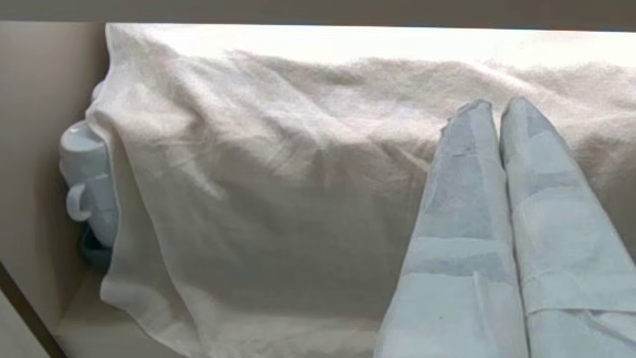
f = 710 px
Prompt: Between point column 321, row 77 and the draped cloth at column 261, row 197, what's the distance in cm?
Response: about 13.8 cm

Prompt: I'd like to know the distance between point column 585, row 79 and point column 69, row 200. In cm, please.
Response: about 53.1 cm

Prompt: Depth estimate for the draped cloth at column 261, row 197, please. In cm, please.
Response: about 74.8 cm

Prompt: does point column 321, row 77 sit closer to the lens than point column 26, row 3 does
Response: no

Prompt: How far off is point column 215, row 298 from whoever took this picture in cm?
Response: about 79.4 cm

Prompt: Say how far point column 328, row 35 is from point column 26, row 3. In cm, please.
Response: about 33.8 cm

